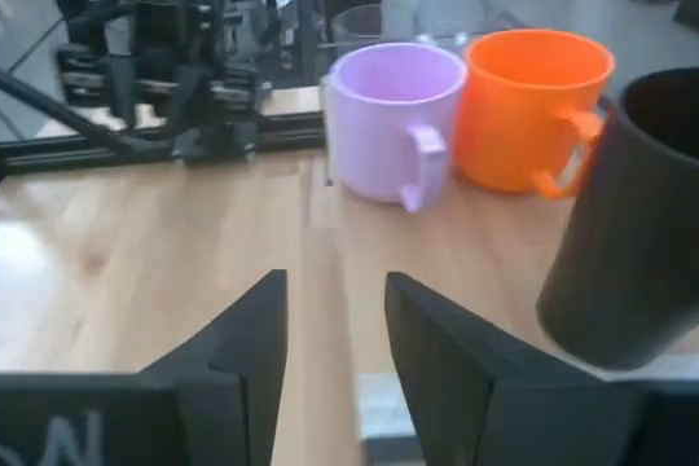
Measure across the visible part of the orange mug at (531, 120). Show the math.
True size: about 11.1 cm
Edge pixels: (521, 191), (544, 29)
Apparent size = sqrt((544 - 521)^2 + (191 - 29)^2) = 164 px
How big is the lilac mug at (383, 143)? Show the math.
True size: about 11.4 cm
Edge pixels: (373, 199), (402, 43)
Apparent size = sqrt((402 - 373)^2 + (199 - 43)^2) = 159 px
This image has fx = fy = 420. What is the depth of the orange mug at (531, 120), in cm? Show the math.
Depth = focal length * true size / apparent size = 420 * 11.1 / 164 = 28.4 cm
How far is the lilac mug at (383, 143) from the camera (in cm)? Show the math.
Depth = focal length * true size / apparent size = 420 * 11.4 / 159 = 30.1 cm
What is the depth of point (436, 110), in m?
0.25
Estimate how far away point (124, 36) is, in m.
0.37
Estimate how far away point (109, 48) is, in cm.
37.2
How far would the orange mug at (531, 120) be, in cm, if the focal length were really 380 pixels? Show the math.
Depth = focal length * true size / apparent size = 380 * 11.1 / 164 = 25.7 cm
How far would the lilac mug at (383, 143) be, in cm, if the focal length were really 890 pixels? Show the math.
Depth = focal length * true size / apparent size = 890 * 11.4 / 159 = 63.8 cm
